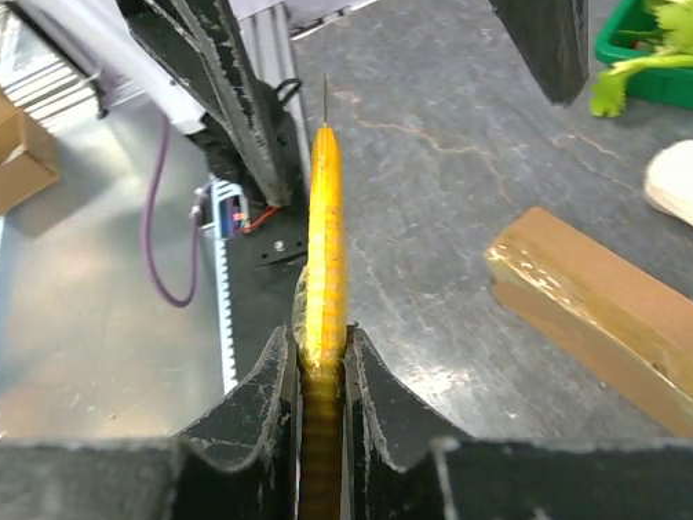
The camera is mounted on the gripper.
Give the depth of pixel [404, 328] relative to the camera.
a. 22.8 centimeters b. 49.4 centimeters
b. 49.4 centimeters
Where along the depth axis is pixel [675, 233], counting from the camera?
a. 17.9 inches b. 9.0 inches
a. 17.9 inches
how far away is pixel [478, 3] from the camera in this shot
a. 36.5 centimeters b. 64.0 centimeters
b. 64.0 centimeters
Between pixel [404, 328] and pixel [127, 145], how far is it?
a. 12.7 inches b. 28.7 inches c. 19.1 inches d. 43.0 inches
c. 19.1 inches
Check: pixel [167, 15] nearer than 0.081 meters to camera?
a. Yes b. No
b. No
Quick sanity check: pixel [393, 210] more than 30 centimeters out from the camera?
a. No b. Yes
b. Yes
